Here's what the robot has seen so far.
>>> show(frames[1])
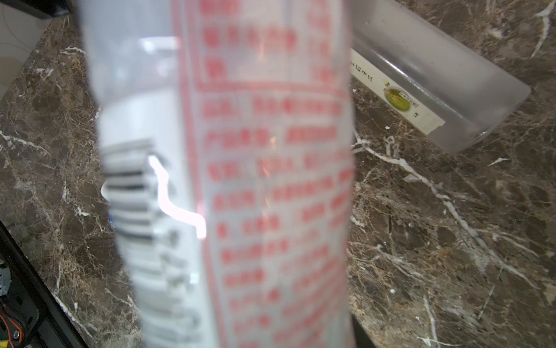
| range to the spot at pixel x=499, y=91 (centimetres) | 18 |
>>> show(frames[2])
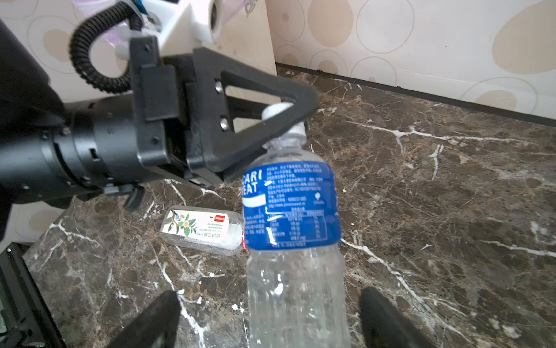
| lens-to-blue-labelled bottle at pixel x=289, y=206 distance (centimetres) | 11 |
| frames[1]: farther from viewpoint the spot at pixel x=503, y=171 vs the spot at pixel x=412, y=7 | spot at pixel x=412, y=7 |
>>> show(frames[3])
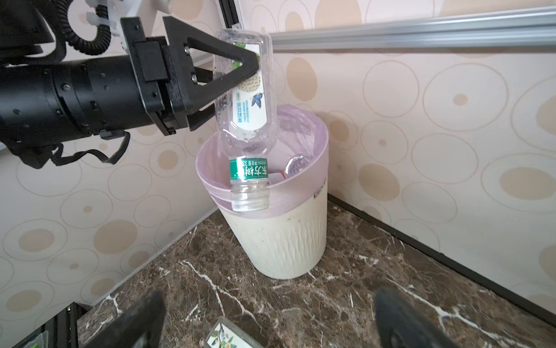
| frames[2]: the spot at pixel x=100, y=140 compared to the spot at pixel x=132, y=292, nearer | spot at pixel x=100, y=140 |
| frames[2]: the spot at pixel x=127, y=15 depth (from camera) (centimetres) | 15 |
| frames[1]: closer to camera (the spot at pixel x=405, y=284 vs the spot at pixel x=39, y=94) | spot at pixel x=405, y=284 |
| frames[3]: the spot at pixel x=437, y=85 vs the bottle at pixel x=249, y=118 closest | bottle at pixel x=249, y=118 |
